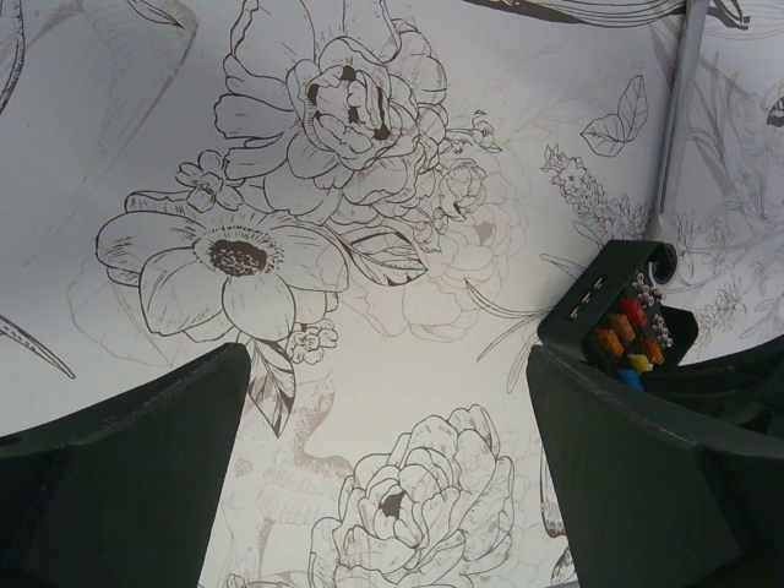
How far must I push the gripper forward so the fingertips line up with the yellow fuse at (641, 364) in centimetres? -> 7.1
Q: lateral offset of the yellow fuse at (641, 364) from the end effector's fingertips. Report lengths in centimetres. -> right by 15.7
